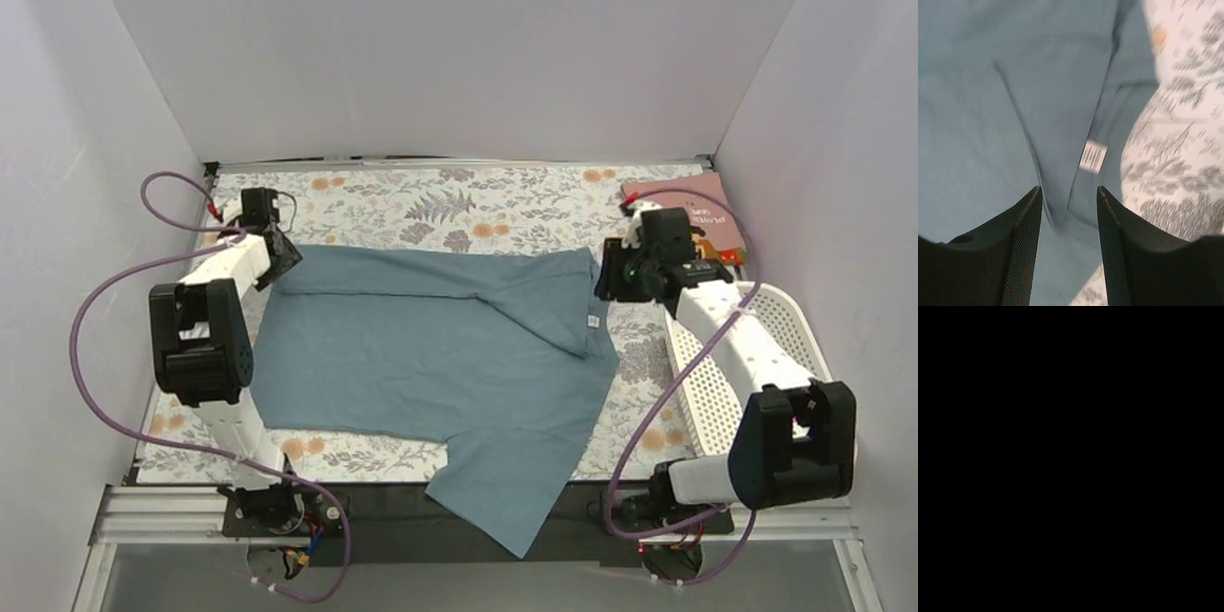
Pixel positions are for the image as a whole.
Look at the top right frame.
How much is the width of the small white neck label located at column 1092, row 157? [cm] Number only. 2.2
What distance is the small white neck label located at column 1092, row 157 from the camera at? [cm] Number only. 26.0
